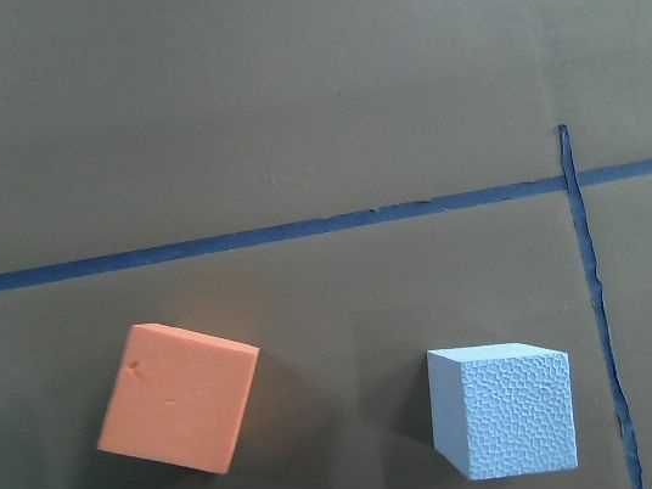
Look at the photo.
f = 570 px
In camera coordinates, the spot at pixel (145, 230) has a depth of three hundred twenty-one millimetres.
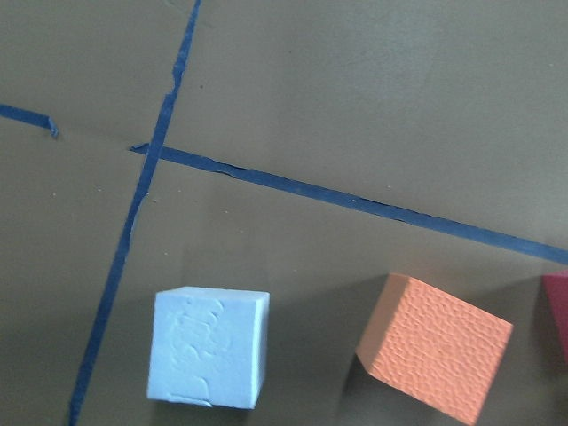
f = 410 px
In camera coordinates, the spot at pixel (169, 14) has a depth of three hundred twenty-two millimetres.
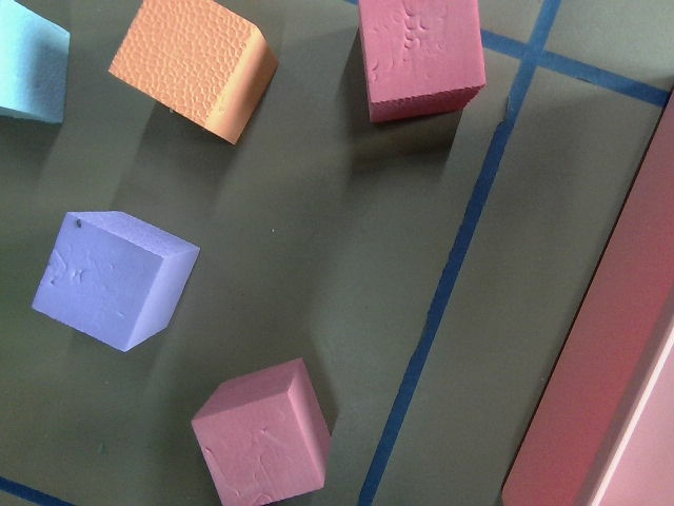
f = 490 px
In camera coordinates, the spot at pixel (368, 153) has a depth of three hundred thirteen millimetres.
